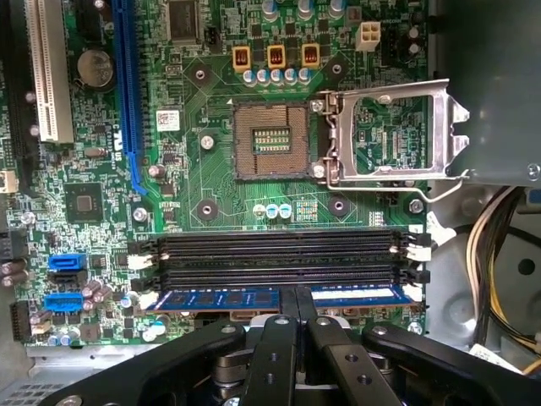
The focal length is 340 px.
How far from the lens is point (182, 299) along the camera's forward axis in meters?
0.180

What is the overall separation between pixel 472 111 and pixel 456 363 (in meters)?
0.118

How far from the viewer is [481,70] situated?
0.148 metres

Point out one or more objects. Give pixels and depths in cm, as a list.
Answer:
- motherboard (211, 182): 18.9 cm
- ram (220, 299): 17.9 cm

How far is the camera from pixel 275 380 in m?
0.079

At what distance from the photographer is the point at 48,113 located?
0.175 metres

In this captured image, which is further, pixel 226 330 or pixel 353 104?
pixel 353 104

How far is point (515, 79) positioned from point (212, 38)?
0.449 ft

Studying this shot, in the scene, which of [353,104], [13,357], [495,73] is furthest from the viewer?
[13,357]

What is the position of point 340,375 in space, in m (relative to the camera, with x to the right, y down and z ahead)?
(0.017, 0.041, 0.082)

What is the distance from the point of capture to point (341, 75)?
0.181 metres

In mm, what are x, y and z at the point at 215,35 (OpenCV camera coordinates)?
(-29, -90, 173)

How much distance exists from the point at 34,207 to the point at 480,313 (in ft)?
0.876

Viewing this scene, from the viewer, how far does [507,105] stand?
132 mm

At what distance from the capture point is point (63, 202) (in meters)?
0.193

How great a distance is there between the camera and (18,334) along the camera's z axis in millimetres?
199

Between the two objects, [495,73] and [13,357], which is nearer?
[495,73]

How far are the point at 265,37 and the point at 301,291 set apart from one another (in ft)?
0.444
